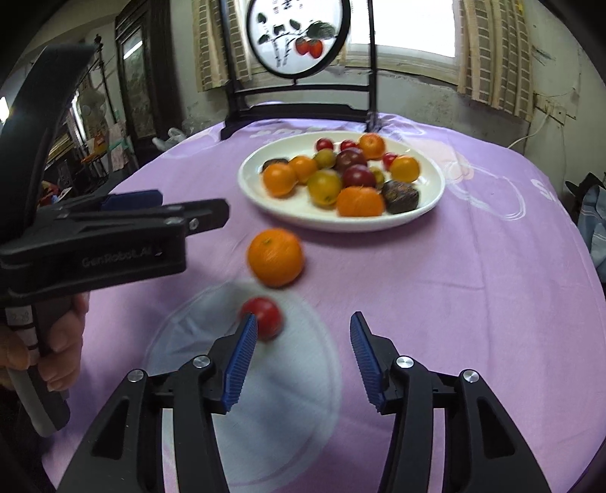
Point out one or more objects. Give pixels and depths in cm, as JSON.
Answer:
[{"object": "red tomato", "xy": [263, 317], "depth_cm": 15.1}]

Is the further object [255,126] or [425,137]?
[255,126]

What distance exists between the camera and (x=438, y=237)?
0.698ft

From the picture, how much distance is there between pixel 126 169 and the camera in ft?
4.532

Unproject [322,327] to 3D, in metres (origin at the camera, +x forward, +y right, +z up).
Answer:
(0.163, 0.013, -0.050)

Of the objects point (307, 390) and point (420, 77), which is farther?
point (420, 77)

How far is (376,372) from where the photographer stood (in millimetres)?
75

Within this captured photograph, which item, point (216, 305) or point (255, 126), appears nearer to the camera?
point (216, 305)

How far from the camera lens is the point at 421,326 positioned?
0.506 feet

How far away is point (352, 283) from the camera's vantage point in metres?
0.187

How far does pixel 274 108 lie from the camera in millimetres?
469

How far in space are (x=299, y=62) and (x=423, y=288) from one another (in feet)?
1.567

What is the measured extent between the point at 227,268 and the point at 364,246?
0.129 meters

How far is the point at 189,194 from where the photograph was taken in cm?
31.0

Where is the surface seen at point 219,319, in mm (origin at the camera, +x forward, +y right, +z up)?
(173, -67, -48)

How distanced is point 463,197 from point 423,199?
7.9 cm

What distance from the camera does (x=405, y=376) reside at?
6.9 centimetres

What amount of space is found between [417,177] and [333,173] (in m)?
0.120
